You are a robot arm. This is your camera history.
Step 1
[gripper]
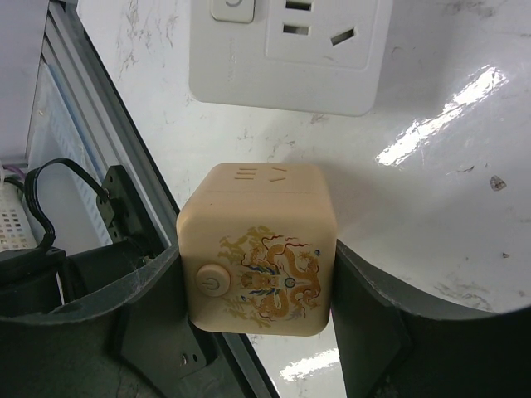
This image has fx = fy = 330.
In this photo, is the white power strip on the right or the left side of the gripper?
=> right
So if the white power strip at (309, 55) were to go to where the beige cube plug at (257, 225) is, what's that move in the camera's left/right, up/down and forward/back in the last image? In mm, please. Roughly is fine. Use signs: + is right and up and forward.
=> [-16, -52, 13]
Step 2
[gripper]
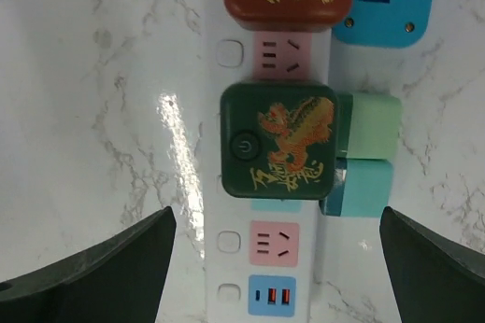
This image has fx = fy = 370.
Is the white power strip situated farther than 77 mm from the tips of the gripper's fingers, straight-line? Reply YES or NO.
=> YES.
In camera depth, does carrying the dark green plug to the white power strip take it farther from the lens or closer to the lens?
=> farther
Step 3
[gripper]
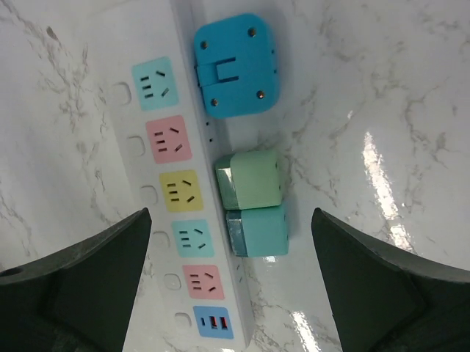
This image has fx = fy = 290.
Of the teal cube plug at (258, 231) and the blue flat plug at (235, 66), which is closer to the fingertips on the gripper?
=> teal cube plug
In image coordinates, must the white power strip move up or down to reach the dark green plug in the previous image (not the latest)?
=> up
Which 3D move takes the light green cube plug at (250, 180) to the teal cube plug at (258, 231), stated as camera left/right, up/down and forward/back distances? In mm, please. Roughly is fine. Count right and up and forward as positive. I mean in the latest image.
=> [7, -40, 9]
